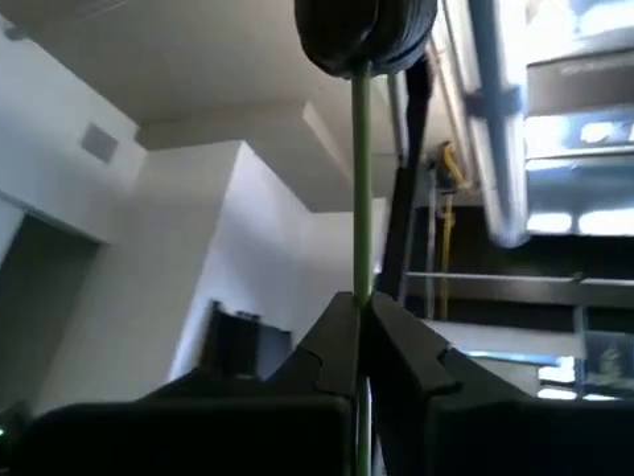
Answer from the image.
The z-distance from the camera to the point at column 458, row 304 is 3.47 meters.
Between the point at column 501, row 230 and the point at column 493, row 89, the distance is 1.03 meters.
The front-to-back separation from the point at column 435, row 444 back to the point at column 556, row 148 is 2.41 meters.
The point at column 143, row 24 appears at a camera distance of 2.70 meters.
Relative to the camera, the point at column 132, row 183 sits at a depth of 3.70 meters.
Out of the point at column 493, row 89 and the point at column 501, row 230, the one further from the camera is the point at column 501, row 230.
